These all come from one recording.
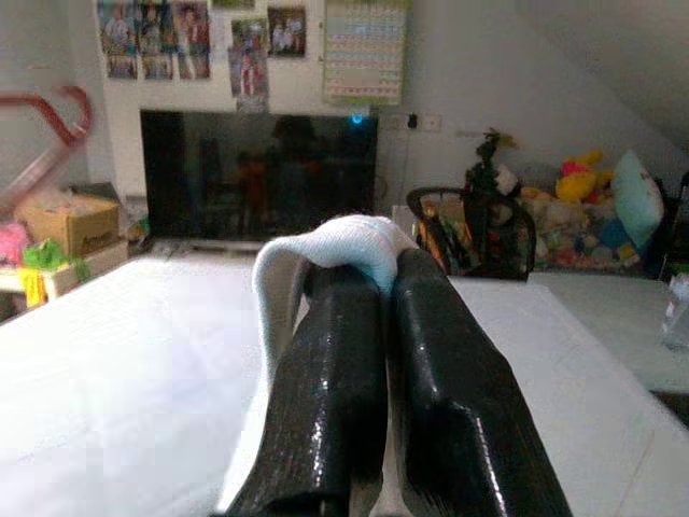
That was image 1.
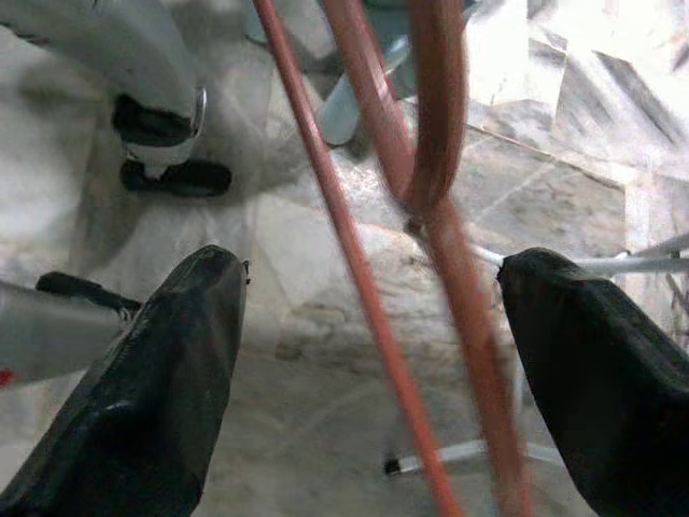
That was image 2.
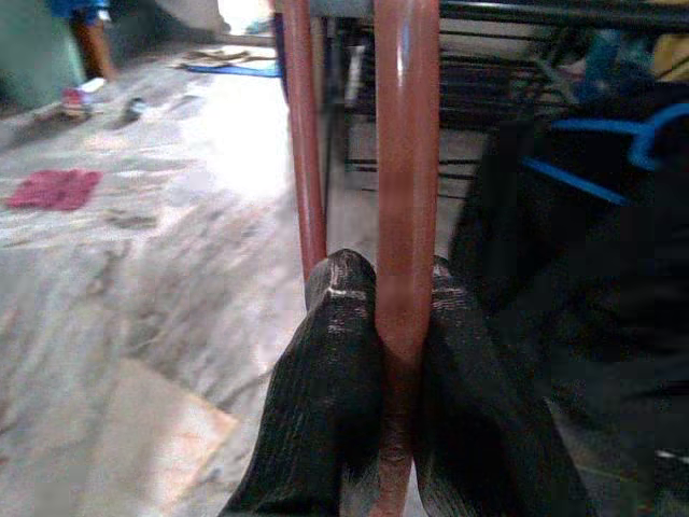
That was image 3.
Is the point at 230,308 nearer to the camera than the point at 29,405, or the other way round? the point at 29,405
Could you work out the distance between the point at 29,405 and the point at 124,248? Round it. 0.51 m
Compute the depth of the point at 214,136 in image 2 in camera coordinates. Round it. 0.85 m
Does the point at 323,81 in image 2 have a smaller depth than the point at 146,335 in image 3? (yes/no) yes
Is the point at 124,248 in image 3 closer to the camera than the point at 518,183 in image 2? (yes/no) no
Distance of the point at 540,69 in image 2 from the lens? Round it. 1.10 m
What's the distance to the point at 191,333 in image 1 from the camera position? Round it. 0.54 m
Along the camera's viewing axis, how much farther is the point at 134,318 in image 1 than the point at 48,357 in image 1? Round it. 0.11 m
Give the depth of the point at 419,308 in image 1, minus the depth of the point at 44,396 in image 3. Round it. -0.89 m
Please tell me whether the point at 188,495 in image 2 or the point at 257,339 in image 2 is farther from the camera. the point at 257,339 in image 2
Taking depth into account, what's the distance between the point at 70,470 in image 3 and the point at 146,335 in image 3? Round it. 0.32 m
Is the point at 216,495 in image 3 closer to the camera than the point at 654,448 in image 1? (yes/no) no
